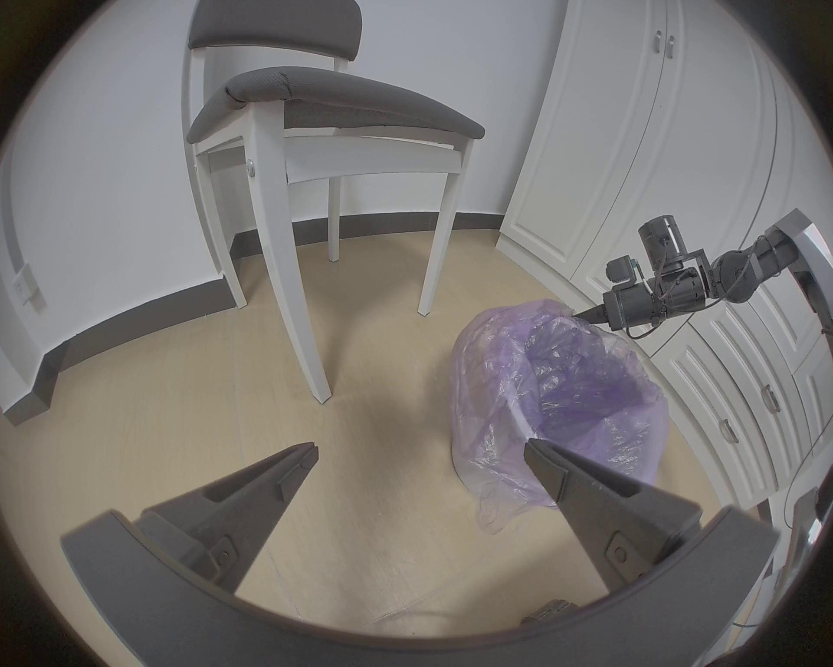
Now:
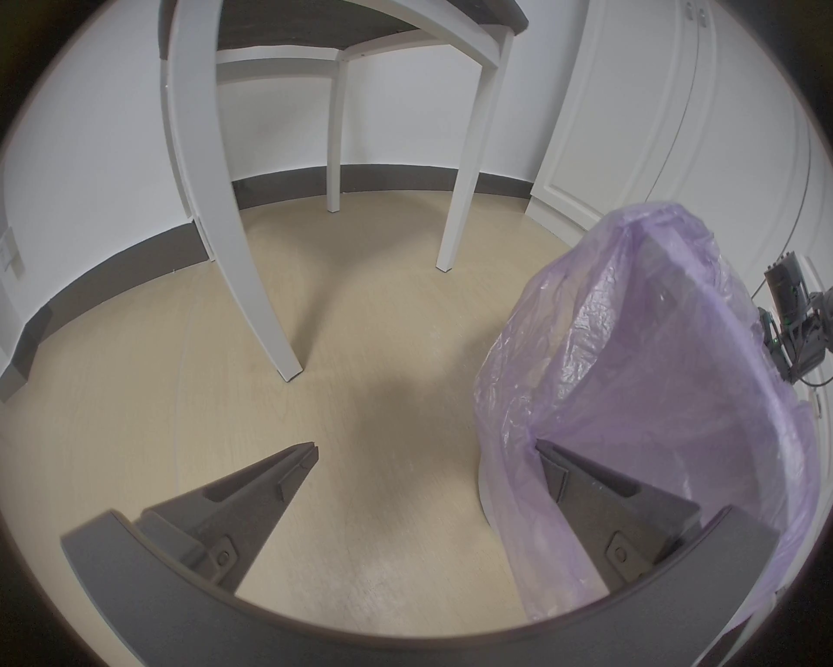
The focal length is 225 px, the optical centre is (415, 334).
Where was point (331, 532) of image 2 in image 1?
[359, 495]
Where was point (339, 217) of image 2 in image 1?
[339, 266]
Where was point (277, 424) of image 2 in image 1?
[319, 431]
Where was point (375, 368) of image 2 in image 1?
[379, 392]
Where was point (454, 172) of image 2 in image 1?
[433, 219]
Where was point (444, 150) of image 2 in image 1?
[424, 197]
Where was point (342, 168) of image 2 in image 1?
[341, 220]
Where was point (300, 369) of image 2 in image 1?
[330, 394]
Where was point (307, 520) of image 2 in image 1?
[344, 489]
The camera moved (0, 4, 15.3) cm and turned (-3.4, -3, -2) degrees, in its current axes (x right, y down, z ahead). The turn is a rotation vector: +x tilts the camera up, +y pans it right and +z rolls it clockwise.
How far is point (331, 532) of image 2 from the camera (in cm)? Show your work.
Same point in image 1: (359, 495)
Lens distortion: too large to triangulate
Depth ≈ 15.9 cm
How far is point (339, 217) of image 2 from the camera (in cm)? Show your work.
Same point in image 1: (339, 266)
Lens distortion: too large to triangulate
Depth ≈ 53.0 cm
